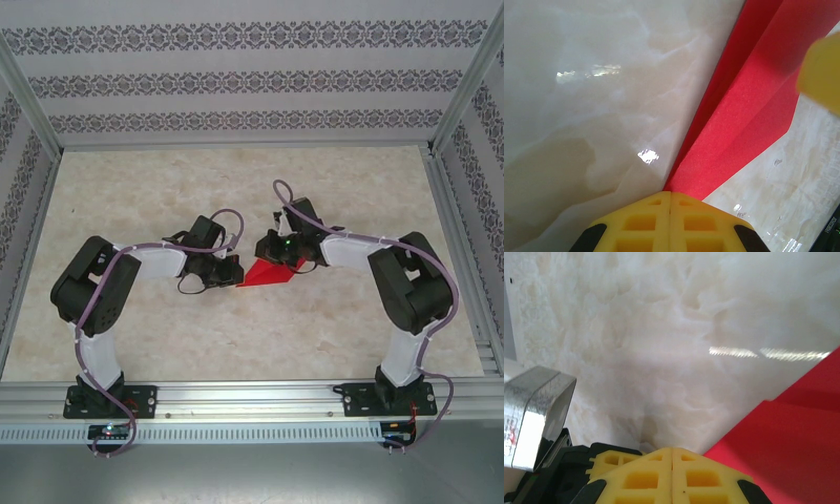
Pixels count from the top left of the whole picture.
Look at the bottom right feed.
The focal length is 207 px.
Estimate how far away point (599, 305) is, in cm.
19.2
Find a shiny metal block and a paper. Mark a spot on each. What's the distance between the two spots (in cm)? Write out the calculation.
Shiny metal block: at (535, 409), depth ≈ 8.5 cm
Paper: at (787, 446), depth ≈ 9.0 cm
Gap across the image ≈ 10.9 cm
Depth gap = 9.0 - 8.5 = 0.5 cm
Distance = √(gap across the image² + depth gap²) = √(10.9² + 0.5²) = 10.9 cm
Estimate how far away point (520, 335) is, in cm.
43.2
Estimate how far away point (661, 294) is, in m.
0.137
